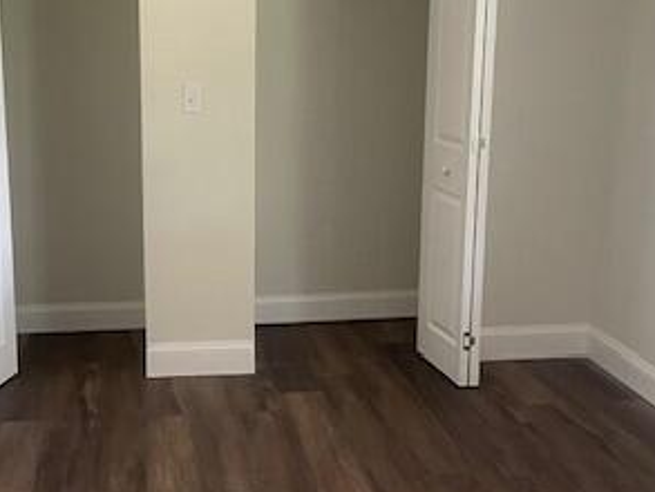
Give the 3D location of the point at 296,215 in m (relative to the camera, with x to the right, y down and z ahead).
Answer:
(-0.16, -0.15, 5.27)

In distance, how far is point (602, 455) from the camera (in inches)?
150

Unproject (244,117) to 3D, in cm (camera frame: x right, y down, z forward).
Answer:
(-35, -53, 432)

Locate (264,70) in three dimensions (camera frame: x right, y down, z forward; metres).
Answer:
(-0.31, -0.86, 5.09)

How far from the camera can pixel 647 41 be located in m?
4.33

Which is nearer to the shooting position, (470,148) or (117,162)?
(470,148)

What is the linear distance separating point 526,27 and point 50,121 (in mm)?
2220

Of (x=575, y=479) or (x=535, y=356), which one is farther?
(x=535, y=356)

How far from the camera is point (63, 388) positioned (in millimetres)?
4293

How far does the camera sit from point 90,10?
15.9 feet

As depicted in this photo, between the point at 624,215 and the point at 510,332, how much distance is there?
706mm

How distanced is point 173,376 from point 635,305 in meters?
1.96

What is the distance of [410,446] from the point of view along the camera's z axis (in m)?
3.83

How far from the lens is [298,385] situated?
4.41 metres

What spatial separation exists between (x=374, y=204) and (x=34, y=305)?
1787mm

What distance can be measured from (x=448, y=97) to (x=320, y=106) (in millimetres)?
958

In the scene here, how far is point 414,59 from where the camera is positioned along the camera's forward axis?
17.2 feet

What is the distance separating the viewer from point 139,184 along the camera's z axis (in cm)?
507

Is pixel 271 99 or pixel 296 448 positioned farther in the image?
pixel 271 99

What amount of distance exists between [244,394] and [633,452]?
1.50 meters

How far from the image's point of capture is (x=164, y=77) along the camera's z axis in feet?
13.8
